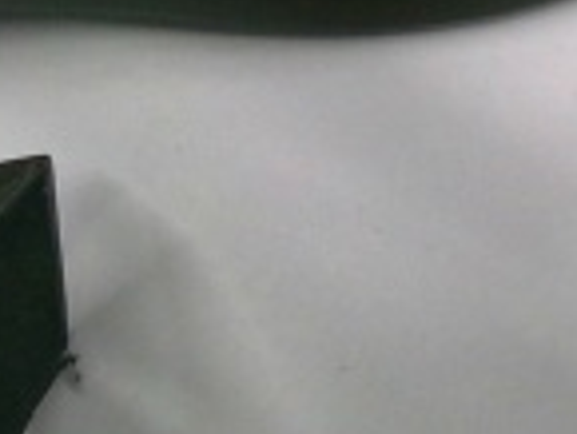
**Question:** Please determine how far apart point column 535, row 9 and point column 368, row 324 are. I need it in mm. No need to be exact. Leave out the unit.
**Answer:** 61

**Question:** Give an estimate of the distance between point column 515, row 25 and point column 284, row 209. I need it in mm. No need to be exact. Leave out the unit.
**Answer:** 51

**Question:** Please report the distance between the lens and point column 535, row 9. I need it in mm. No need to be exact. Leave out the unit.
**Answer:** 144

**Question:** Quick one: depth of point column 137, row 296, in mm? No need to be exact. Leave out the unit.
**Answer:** 127

